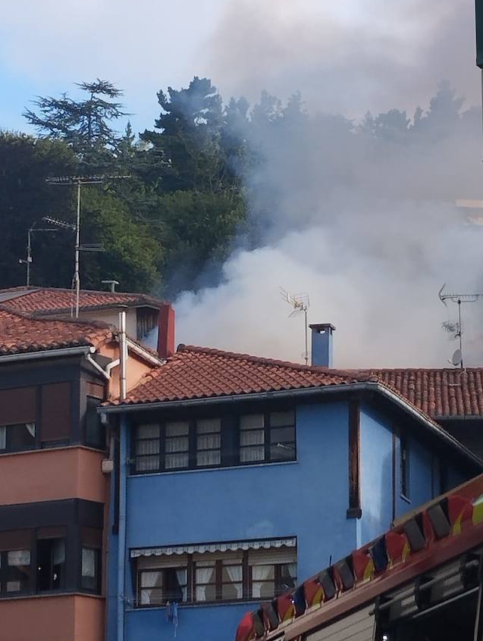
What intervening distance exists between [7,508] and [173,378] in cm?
466

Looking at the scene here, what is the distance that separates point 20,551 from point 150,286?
4105 centimetres

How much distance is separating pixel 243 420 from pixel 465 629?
2989cm

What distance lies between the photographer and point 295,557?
34.1 metres

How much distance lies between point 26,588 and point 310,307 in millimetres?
44917

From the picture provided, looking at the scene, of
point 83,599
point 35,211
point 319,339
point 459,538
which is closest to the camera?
point 459,538

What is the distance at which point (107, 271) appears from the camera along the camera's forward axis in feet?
245

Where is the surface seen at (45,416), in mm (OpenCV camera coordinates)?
(-4099, 2011, 35924)

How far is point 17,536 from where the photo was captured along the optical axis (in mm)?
35106

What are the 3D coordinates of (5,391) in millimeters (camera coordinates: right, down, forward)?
(-5018, 1510, 36510)

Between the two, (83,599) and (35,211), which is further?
(35,211)

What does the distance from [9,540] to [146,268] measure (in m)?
41.0

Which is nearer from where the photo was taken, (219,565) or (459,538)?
(459,538)

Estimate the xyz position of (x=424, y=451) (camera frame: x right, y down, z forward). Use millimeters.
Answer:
(4143, 2971, 38528)

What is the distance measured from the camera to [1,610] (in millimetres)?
34758

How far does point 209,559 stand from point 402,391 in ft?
33.7

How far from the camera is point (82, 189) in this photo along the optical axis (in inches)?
2985

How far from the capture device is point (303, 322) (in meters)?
72.0

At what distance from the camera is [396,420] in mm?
36644

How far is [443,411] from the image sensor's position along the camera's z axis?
41.1m

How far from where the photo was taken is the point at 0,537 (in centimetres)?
3524

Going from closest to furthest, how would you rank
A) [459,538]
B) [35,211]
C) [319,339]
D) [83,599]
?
[459,538]
[83,599]
[319,339]
[35,211]

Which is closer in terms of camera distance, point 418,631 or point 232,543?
point 418,631
